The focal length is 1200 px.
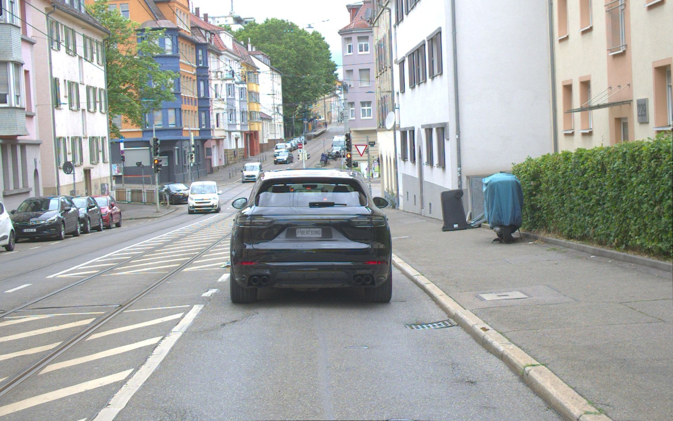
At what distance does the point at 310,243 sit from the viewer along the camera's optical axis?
13.5 m

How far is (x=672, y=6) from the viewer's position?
23.9 metres

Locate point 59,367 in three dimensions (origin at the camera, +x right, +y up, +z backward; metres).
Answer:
(-2.34, -1.36, -10.24)

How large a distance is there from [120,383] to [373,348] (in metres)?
2.60

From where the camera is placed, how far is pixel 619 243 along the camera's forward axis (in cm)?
1856

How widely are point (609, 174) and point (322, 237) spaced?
676 cm

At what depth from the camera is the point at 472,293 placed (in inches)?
592

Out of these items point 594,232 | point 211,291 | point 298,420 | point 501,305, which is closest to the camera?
point 298,420

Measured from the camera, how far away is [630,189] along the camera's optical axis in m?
17.4

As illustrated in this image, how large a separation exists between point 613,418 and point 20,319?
917 cm

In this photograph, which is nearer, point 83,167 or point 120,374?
point 120,374

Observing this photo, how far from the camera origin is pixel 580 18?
32192 mm

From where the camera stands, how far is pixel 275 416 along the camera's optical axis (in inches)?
300

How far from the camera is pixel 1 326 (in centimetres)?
1364

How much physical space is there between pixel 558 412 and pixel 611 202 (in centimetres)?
1143

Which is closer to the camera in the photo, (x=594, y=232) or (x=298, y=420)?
(x=298, y=420)

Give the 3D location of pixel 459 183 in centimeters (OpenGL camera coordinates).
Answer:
(375, 68, -3604)

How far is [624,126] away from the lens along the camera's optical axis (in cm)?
2817

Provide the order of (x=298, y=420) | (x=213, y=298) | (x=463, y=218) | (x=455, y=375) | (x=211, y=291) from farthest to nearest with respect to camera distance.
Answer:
(x=463, y=218) > (x=211, y=291) > (x=213, y=298) > (x=455, y=375) > (x=298, y=420)

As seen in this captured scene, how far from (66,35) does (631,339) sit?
176 ft

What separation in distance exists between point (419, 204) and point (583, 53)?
1917 centimetres

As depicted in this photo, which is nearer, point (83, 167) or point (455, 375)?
point (455, 375)

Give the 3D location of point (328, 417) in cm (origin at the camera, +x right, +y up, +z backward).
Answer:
(-4, -134, -765)
